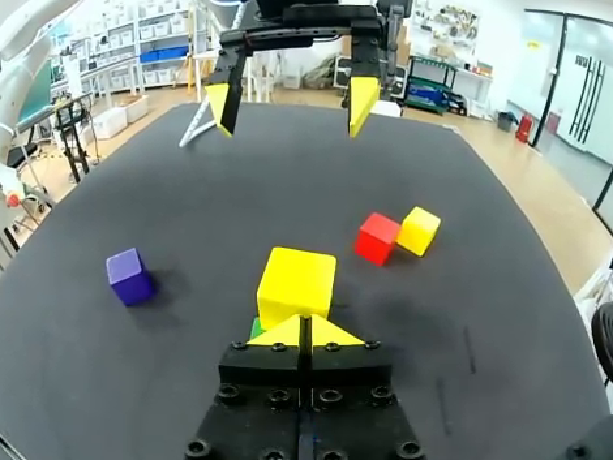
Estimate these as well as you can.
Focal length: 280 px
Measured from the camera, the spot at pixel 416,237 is 9.7 in away.
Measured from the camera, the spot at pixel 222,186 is 12.5 in away.
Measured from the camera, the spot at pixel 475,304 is 8.2 in away.
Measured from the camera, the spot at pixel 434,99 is 132.2 in away.
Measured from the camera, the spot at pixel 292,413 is 2.4 in away.
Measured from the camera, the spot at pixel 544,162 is 102.1 in away.
